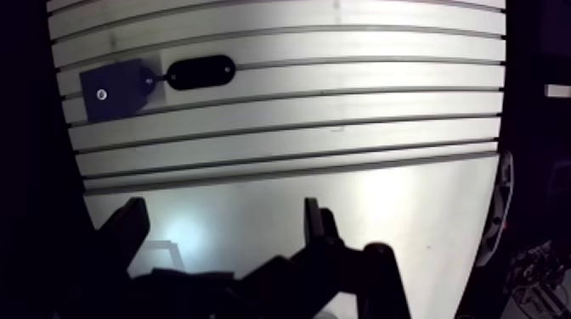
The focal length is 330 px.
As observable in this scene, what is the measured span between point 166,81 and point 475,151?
1.845 feet

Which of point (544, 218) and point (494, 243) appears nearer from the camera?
point (494, 243)

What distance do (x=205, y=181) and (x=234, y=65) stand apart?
0.20m

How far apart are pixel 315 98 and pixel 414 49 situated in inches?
7.19

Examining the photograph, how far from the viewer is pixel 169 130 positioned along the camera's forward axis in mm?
494

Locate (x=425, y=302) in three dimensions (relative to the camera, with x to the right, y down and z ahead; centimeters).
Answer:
(34.0, 31.9, 67.2)

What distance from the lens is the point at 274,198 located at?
0.54m

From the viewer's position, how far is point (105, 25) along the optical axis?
423mm

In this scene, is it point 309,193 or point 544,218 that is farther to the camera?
point 544,218

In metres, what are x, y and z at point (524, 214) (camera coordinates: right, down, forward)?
(1.753, 0.332, 1.857)

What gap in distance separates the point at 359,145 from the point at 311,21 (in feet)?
0.70

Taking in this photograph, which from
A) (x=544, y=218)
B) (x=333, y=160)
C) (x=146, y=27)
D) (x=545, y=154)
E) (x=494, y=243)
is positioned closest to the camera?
(x=146, y=27)

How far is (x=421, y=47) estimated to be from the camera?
0.47 m

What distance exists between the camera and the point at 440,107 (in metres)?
0.51

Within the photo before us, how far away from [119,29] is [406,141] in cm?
50.4

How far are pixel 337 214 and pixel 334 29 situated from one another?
30.9cm

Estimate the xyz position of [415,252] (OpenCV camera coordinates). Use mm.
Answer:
(270, 171, 608)

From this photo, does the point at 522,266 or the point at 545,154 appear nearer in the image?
the point at 545,154

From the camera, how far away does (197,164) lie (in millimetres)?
523

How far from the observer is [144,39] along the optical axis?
1.427 ft

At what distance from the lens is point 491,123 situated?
52.4 cm

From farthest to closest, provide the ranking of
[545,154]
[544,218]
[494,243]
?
1. [544,218]
2. [545,154]
3. [494,243]

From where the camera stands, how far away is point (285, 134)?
510mm
